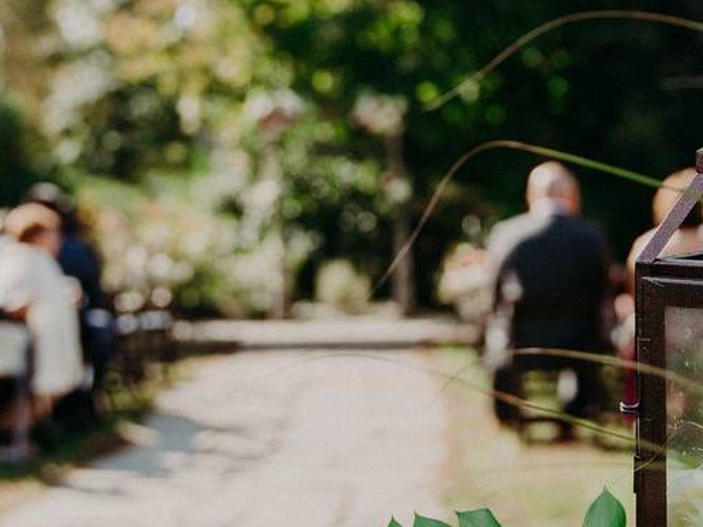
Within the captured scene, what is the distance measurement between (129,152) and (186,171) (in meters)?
1.88

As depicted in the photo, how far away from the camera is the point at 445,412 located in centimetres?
952

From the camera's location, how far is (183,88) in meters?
17.4

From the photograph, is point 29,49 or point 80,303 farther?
point 29,49

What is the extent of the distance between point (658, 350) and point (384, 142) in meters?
15.8

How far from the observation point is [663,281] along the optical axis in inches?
55.0

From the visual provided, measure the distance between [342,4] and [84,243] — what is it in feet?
18.3

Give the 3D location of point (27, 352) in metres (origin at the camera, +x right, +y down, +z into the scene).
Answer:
(-1.90, 0.53, 7.97)

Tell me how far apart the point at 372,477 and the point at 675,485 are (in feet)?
19.0

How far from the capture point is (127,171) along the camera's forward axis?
99.6 ft

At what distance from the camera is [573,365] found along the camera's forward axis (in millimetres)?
7374

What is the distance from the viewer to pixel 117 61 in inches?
1202

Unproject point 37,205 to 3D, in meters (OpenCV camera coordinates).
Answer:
(-1.99, -0.37, 8.62)

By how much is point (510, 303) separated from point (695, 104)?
7003 mm

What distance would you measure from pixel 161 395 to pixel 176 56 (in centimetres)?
673

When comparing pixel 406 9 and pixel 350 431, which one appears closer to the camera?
pixel 350 431

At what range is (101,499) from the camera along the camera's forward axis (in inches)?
267

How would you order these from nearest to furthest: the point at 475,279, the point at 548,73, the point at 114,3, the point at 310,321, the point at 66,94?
the point at 475,279, the point at 548,73, the point at 310,321, the point at 66,94, the point at 114,3

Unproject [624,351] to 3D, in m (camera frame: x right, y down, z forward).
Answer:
(1.53, 0.49, 7.39)

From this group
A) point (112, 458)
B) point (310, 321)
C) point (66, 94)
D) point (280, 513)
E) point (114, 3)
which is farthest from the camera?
point (114, 3)

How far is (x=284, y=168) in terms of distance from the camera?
1950cm

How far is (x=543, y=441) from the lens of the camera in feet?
25.6
